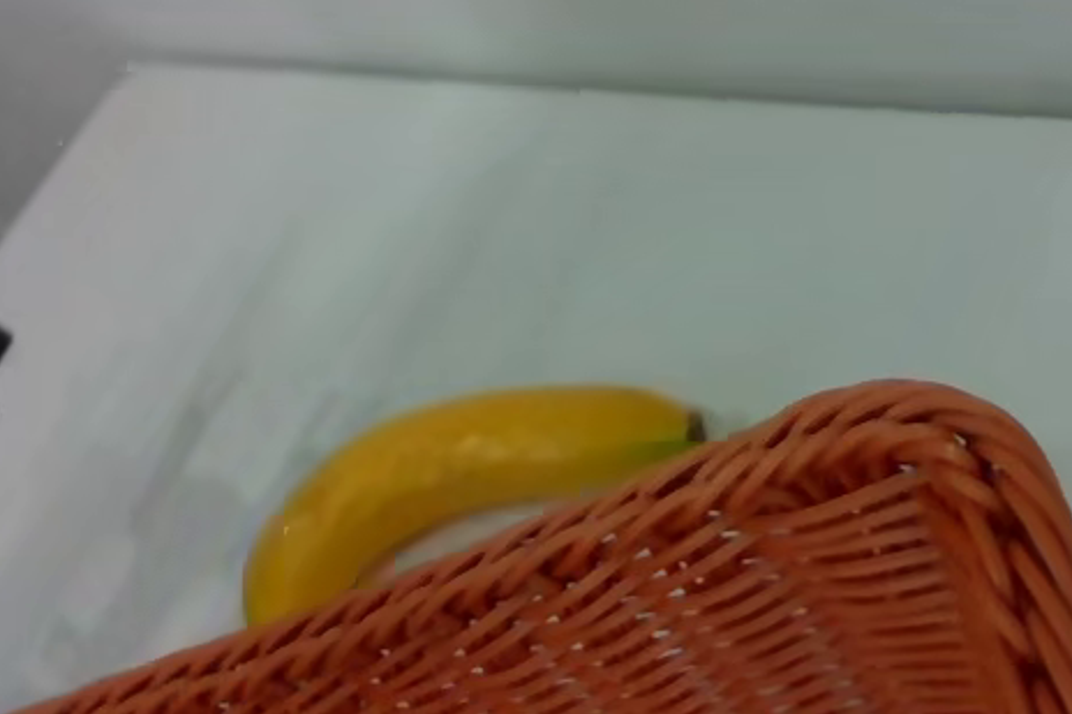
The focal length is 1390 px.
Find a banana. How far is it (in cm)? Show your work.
Location: (447, 460)
Edge pixels: (427, 407), (470, 511)
Apparent size = sqrt((470 - 427)^2 + (511 - 407)^2) = 113 px
Real size ≈ 3.7 cm
Distance from the camera = focal length * real size / apparent size = 1390 * 3.7 / 113 = 45.5 cm
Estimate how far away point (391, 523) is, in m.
0.472
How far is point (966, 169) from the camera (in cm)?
45.5
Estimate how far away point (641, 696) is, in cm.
32.1
